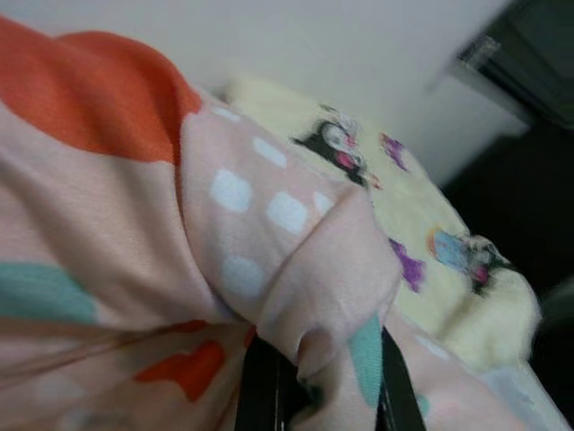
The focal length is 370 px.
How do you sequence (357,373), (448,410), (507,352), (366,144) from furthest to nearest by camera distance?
(366,144)
(507,352)
(448,410)
(357,373)

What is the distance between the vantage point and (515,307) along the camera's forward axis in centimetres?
66.8

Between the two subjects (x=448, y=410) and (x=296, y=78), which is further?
(x=296, y=78)

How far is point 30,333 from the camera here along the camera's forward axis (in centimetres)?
9.0

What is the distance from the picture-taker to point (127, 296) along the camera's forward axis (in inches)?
3.28

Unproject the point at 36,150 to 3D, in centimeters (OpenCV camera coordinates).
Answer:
(-5.4, -1.4, 7.7)

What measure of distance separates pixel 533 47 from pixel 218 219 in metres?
1.20

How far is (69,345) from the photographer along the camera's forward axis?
97 millimetres

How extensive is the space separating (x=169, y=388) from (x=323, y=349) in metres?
0.06

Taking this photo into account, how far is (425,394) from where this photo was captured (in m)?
0.11

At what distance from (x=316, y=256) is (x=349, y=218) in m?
0.01

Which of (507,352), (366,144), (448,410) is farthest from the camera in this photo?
(366,144)

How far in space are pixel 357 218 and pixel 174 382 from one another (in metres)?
0.07

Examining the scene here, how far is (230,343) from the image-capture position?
95 mm

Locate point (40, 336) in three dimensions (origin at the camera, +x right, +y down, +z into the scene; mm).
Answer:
(-63, 31, 92)

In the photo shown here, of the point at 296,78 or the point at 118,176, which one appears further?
the point at 296,78

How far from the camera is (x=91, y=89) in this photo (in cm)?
8.3

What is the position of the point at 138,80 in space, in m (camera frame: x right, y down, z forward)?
(-0.037, -0.033, 0.089)

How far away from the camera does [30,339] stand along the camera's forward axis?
92mm

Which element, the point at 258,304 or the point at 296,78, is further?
the point at 296,78

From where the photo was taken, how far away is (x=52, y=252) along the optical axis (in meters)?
0.08

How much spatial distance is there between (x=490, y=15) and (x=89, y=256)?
106.7 centimetres

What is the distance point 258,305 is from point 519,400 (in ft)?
2.28
